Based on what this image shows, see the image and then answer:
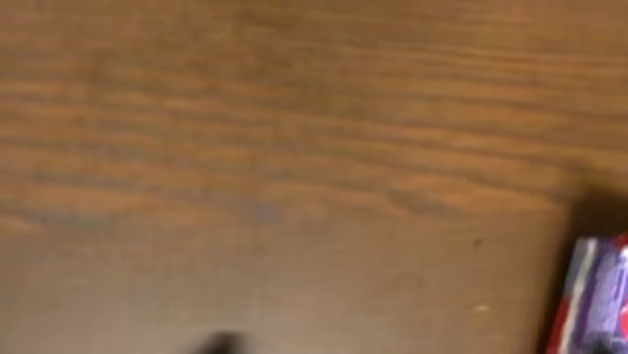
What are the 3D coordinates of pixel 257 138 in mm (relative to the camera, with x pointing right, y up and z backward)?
(-27, 20, -330)

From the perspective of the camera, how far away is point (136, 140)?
1.060ft

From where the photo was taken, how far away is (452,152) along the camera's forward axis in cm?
34.3

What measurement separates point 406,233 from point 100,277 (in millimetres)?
149

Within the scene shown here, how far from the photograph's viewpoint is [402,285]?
0.338m

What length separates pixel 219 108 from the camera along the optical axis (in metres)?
0.328

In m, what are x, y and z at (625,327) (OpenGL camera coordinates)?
(0.148, -0.072, -0.293)

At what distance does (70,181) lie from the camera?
319 mm

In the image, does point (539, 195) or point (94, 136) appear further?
point (539, 195)

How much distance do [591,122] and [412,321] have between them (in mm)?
153

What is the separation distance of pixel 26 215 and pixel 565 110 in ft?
0.921

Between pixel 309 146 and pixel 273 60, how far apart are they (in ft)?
0.154

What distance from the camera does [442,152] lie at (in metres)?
0.343

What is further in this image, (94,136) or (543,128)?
(543,128)

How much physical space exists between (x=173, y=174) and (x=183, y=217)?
0.022m

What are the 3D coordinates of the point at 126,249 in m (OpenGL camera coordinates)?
(-0.086, -0.034, -0.321)

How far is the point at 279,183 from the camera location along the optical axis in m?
0.331

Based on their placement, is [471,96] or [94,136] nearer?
[94,136]

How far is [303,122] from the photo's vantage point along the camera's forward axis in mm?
333

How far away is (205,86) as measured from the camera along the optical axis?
0.328 metres

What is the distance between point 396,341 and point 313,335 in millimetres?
44
